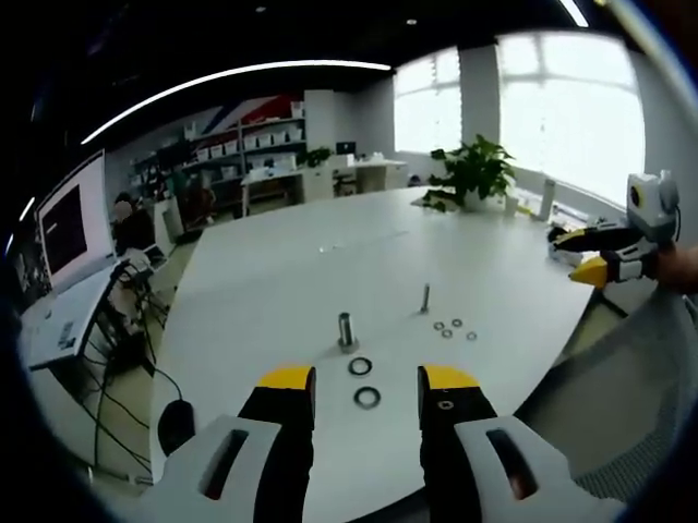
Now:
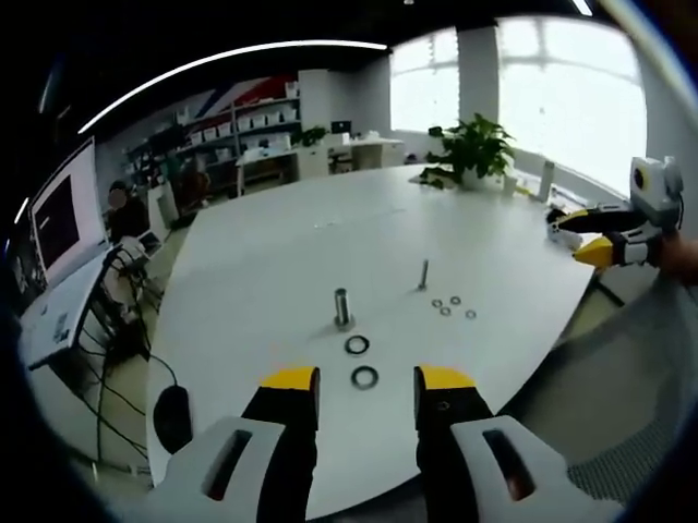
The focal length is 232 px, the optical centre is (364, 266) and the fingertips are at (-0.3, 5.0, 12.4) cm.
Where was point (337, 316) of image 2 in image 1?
[341, 338]
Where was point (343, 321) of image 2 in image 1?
[346, 343]
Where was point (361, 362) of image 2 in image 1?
[364, 383]
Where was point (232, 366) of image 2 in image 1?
[237, 383]
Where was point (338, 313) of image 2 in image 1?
[342, 335]
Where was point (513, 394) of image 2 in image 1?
[514, 410]
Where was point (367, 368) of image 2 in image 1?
[370, 389]
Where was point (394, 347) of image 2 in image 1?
[396, 367]
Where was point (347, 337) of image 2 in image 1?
[350, 358]
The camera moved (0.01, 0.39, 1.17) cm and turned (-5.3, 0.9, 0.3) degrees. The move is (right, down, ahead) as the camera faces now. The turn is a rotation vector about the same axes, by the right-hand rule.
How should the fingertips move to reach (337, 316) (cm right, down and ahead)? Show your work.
In image 1: (341, 338)
Lens distortion: small
Without the rotation = (341, 338) rotated by (5.3, -0.9, -0.3) degrees = (338, 315)
Parallax in x = 338 - 337 = 1 px, too small to triangulate
Depth by eye ~ 33.4 cm
Right of the camera ~ -3.9 cm
Down from the camera ~ 7.4 cm
From the fingertips = (right, down, depth) - fingertips = (-3.9, 7.4, 33.4) - (-0.3, 5.0, 12.4) = (-3.6, 2.4, 21.0) cm
Between the fingers? no
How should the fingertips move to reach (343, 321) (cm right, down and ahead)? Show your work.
In image 1: (346, 343)
Lens distortion: small
Without the rotation = (346, 343) rotated by (5.3, -0.9, -0.3) degrees = (343, 320)
Parallax in y = 320 - 321 = -1 px, too small to triangulate
Depth by eye ~ 33.3 cm
Right of the camera ~ -3.1 cm
Down from the camera ~ 8.2 cm
From the fingertips = (right, down, depth) - fingertips = (-3.1, 8.2, 33.3) - (-0.3, 5.0, 12.4) = (-2.8, 3.2, 20.9) cm
Between the fingers? no
